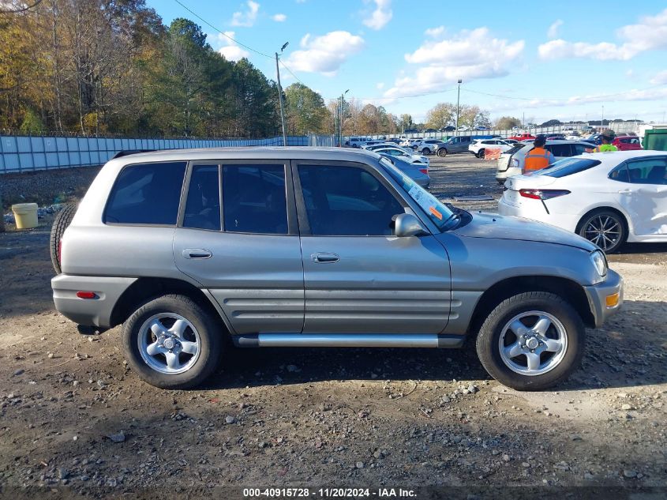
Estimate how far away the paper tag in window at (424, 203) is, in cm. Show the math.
Edges: (412, 186), (443, 217)
Physical size ≈ 36.3 cm
Size in pixels = √((443 − 412)² + (217 − 186)²) = 44 px
Focal length ≈ 550 px
Depth = focal length × physical size / size in pixels = 550 × 36.3 / 44 = 453.8 cm
